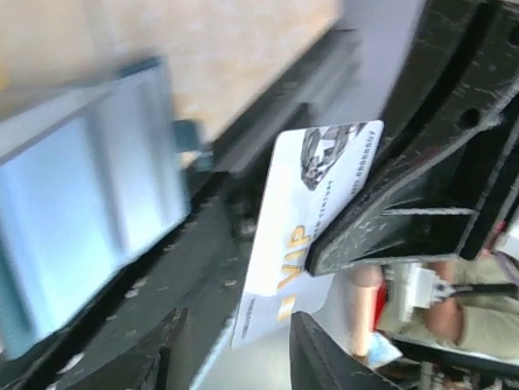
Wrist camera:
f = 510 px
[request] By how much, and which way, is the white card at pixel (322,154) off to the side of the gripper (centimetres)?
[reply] 3.0 cm to the right
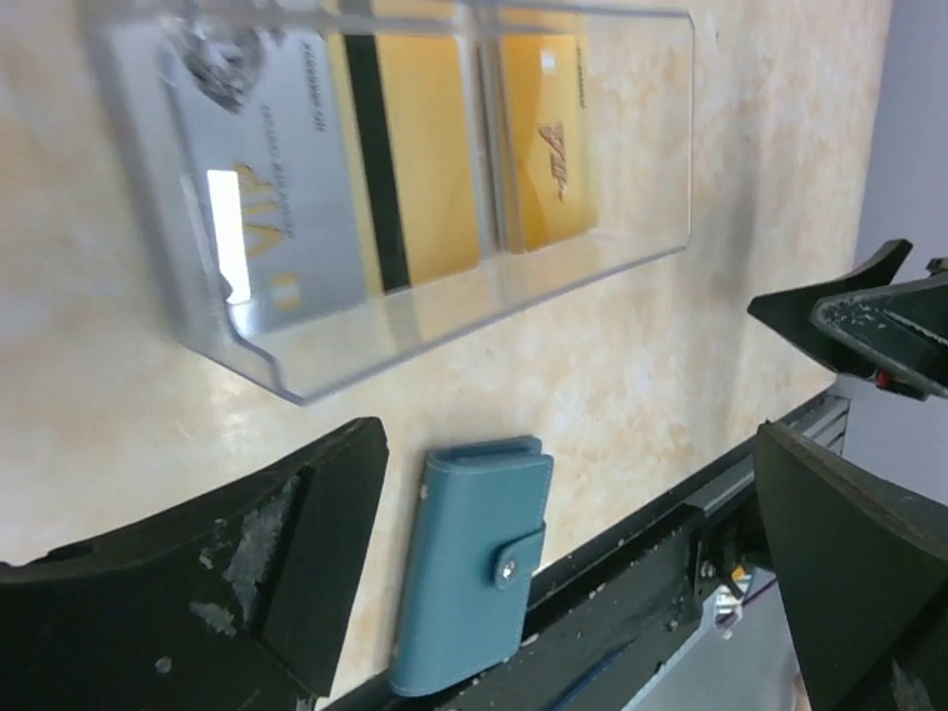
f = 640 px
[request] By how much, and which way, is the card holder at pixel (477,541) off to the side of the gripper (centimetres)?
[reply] 3.8 cm to the left
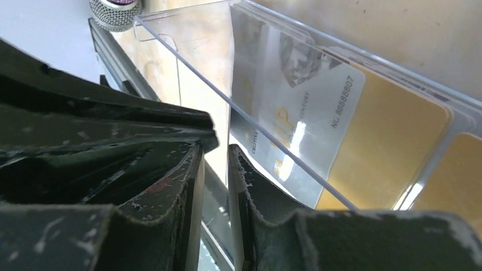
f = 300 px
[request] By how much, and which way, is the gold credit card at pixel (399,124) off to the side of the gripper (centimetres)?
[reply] 6.5 cm to the right
